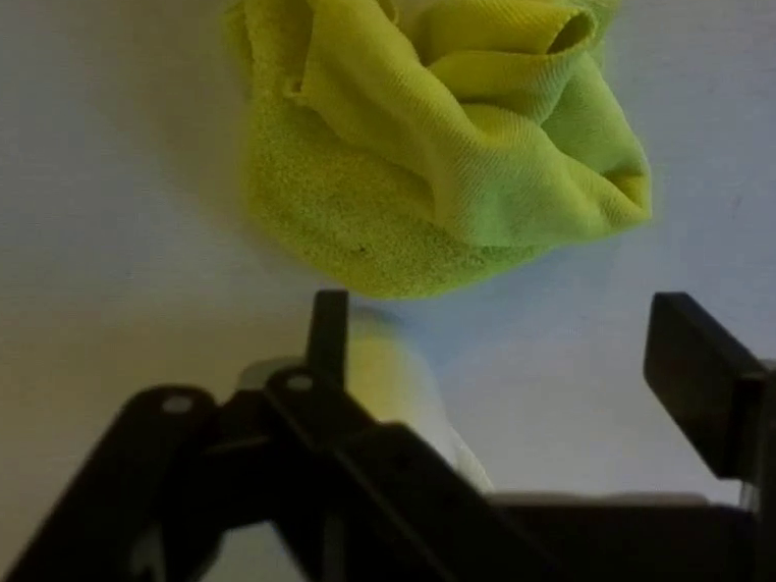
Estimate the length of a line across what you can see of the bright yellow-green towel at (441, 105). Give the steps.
Real size ≈ 14.3 cm
Edges: (249, 126), (608, 88)
Size in the image = sqrt((608 - 249)^2 + (126 - 88)^2) = 361 px
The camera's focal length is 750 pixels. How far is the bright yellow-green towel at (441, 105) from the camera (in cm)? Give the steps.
Distance = focal length * real size / size in the image = 750 * 14.3 / 361 = 29.7 cm
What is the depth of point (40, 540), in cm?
8.7
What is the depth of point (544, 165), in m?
0.284
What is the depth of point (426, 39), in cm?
30.8
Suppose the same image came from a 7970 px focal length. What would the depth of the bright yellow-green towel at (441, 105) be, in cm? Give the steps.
Distance = focal length * real size / size in the image = 7970 * 14.3 / 361 = 315.7 cm
